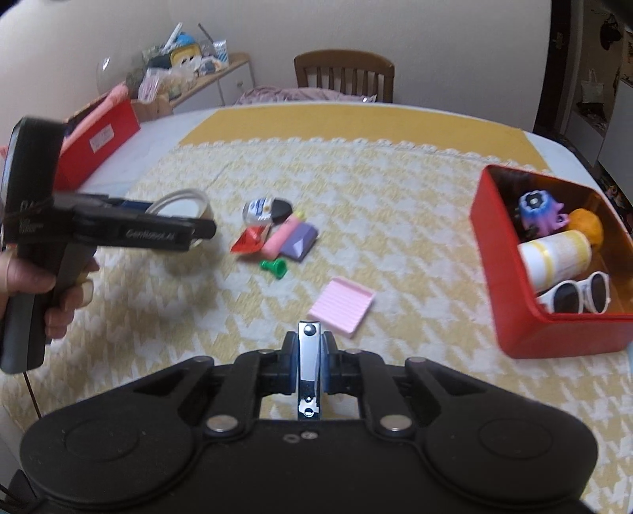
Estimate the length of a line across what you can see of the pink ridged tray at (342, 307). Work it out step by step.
Physical size: about 4.2 cm
Opposite edges: (321, 292), (364, 316)
Apparent size = sqrt((364 - 321)^2 + (316 - 292)^2) = 49 px
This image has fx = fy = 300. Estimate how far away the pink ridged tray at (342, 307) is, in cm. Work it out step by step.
Depth = focal length * physical size / apparent size = 300 * 4.2 / 49 = 25.7 cm
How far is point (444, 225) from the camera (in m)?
0.287
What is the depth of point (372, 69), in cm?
84.7
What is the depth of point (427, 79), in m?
0.946
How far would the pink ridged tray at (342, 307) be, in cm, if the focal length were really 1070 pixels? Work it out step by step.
Depth = focal length * physical size / apparent size = 1070 * 4.2 / 49 = 91.7 cm
